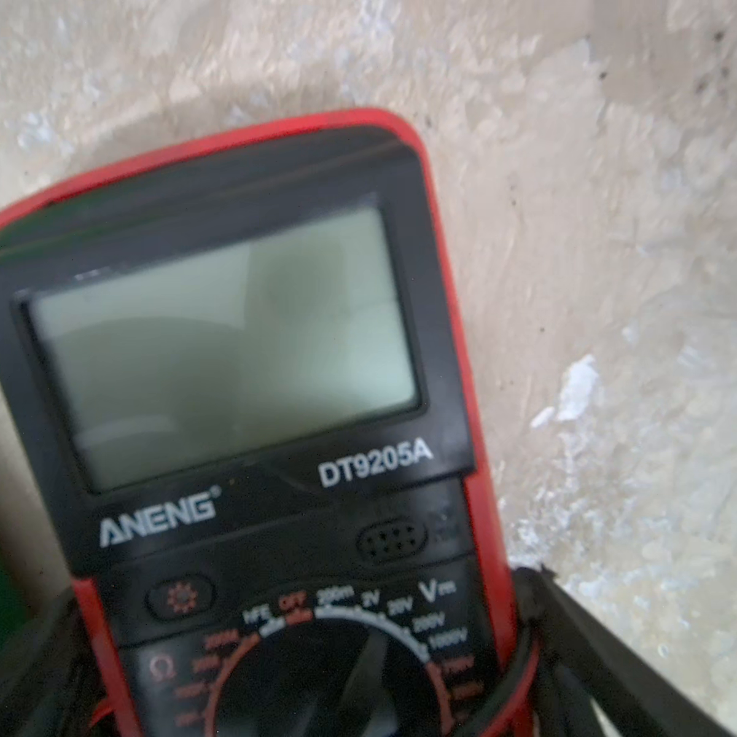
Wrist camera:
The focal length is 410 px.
So is the red multimeter at (164,370) left of the fingers, or right of them?
A. right B. left
Answer: B
Along the gripper's own up/down axis, how far is the red multimeter at (164,370) from the gripper's pointing line?
A. 0.05 m down B. 0.05 m up
Answer: B
